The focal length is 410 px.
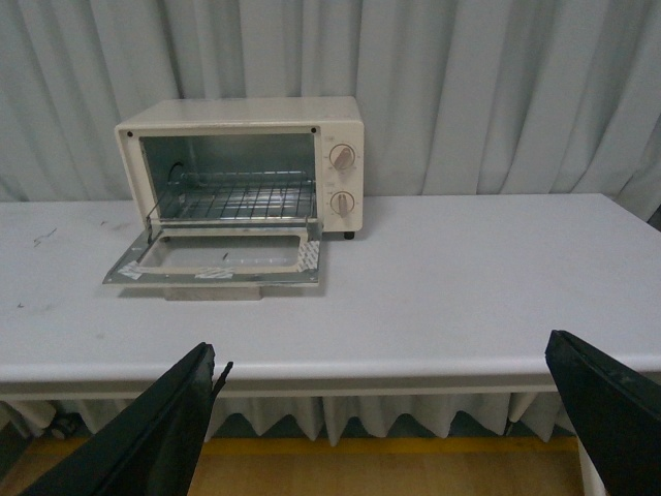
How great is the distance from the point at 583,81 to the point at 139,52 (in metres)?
0.76

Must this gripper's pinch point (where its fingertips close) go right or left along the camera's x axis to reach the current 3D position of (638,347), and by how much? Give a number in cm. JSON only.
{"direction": "right", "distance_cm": 34.2}

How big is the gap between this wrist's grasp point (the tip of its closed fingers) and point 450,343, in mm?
403

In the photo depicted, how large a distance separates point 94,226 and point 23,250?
0.12m

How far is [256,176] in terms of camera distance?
0.80 metres

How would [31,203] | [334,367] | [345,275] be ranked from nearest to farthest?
[334,367]
[345,275]
[31,203]

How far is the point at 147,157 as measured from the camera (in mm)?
623

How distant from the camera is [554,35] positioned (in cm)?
67.5

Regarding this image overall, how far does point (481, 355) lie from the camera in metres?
0.45

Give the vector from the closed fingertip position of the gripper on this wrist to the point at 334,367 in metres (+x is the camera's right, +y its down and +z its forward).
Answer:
(-0.005, 0.102, 0.347)

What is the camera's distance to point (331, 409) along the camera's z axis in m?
0.95

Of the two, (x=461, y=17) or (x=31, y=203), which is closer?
(x=461, y=17)

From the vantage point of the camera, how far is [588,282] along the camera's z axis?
569 mm

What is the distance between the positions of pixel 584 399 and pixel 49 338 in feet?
1.83

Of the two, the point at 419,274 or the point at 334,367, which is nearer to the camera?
the point at 334,367

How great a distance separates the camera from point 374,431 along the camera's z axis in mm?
1044

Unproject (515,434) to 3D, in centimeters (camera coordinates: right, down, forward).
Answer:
(49.5, 48.6, 109.2)

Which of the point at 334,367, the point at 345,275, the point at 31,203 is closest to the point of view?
the point at 334,367

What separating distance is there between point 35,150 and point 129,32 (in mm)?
314

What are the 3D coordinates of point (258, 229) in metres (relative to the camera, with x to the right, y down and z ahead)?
(-0.112, -0.036, 0.639)

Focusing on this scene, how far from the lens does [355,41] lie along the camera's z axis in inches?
27.09

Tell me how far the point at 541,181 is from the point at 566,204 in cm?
9.4

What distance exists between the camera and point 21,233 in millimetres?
742

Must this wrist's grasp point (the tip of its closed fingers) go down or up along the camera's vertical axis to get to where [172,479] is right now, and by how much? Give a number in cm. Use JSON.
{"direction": "down", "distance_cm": 2.2}

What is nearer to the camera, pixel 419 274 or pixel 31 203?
pixel 419 274

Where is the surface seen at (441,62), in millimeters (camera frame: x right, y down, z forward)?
(190, -329, 705)

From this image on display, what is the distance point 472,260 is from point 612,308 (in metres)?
0.19
